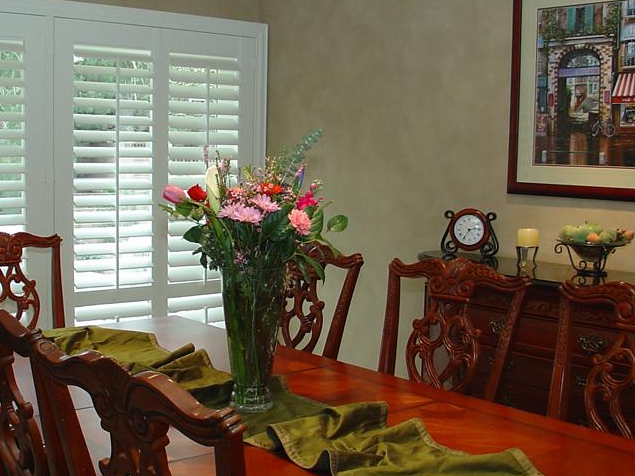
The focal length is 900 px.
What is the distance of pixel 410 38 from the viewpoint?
431cm

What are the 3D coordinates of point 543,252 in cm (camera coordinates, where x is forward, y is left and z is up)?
(383, -94, -6)

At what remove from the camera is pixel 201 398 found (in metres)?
2.32

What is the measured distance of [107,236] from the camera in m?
4.41

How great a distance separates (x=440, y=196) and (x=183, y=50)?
5.15 feet

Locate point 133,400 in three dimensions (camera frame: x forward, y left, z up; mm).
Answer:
(1349, 282, -249)

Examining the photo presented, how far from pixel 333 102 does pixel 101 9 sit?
4.15 feet

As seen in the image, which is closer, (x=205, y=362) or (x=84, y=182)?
(x=205, y=362)

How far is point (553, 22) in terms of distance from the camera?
376 cm

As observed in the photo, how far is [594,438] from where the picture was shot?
2.19m

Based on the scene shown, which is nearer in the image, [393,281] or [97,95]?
[393,281]

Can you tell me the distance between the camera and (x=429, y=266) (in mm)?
2862

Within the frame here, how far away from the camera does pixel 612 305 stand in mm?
2437

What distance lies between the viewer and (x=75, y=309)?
4355 mm

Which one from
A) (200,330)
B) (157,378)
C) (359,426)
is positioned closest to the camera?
(157,378)

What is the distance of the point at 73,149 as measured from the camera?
4303 millimetres

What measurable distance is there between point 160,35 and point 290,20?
739 millimetres

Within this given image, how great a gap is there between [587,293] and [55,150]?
2.72m

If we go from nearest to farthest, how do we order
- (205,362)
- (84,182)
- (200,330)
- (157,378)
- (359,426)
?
(157,378)
(359,426)
(205,362)
(200,330)
(84,182)

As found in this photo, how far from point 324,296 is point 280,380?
236cm

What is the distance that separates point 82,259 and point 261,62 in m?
1.54

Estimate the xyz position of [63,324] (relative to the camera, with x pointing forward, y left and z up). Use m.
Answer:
(3.69, 1.07, -0.36)

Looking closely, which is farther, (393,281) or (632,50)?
(632,50)
